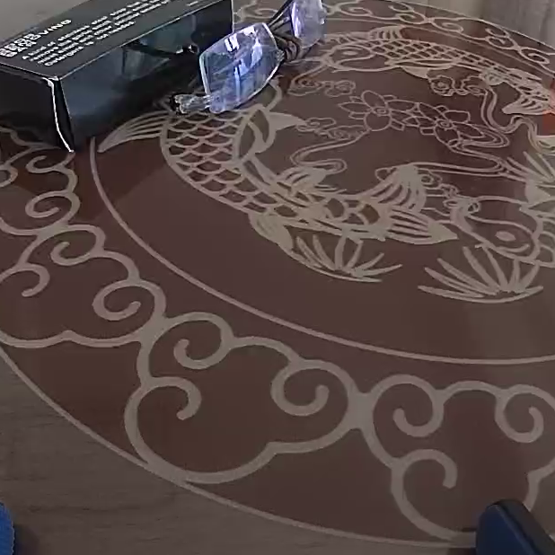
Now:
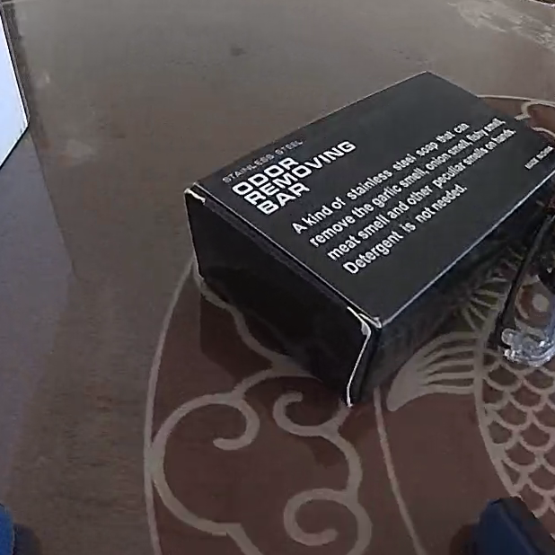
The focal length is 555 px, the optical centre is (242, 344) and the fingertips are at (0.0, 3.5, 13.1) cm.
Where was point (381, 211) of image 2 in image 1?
[75, 41]
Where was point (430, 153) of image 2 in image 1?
[119, 13]
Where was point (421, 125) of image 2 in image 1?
[120, 3]
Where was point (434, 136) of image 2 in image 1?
[125, 5]
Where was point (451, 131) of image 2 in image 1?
[138, 1]
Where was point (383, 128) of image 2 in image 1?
[93, 9]
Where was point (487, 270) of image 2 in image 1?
[180, 80]
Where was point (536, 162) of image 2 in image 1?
[196, 3]
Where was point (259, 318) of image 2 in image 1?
[26, 129]
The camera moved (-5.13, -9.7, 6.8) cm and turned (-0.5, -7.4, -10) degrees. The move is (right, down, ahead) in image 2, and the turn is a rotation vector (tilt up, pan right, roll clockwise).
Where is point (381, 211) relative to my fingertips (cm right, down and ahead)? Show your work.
Same point in image 1: (75, 41)
Lens distortion: too large to triangulate
Depth by eye: about 12.3 cm
Right of the camera: about 3.2 cm
Down from the camera: about -3.1 cm
From the fingertips = (right, down, depth) - fingertips = (3.2, -3.1, 12.3) - (0.0, 3.5, 13.1) = (3.2, -6.6, -0.8) cm
Between the fingers? no
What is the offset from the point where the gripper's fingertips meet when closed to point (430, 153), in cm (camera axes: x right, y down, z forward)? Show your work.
Same point in image 1: (119, 13)
Lens distortion: too large to triangulate
Depth by eye: about 13.7 cm
Right of the camera: about 5.1 cm
Down from the camera: about -5.2 cm
From the fingertips = (right, down, depth) - fingertips = (5.1, -5.2, 13.7) - (0.0, 3.5, 13.1) = (5.1, -8.7, 0.6) cm
Between the fingers? no
